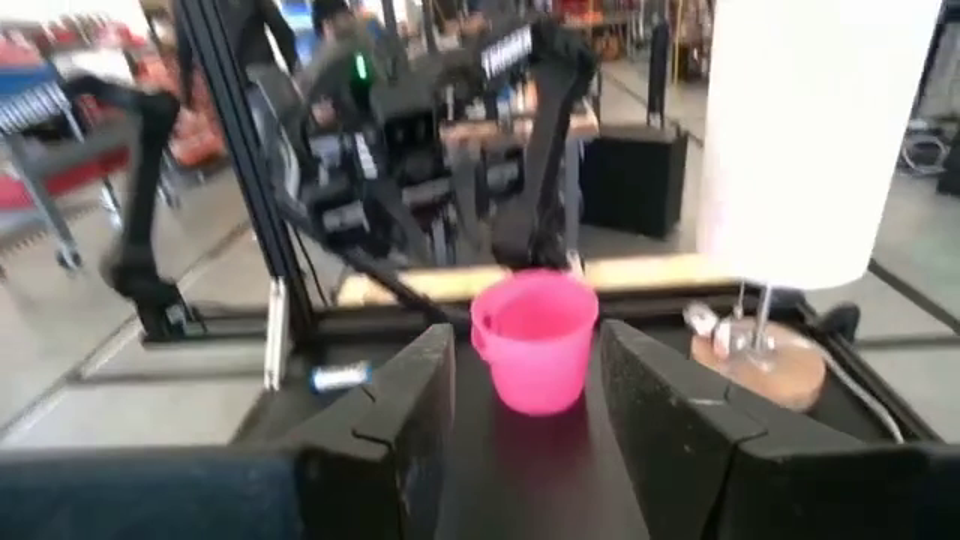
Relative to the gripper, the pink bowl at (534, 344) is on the right.
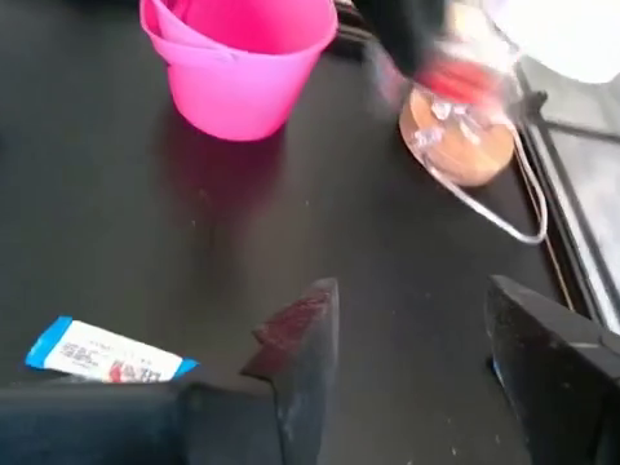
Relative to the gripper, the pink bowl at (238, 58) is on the left.
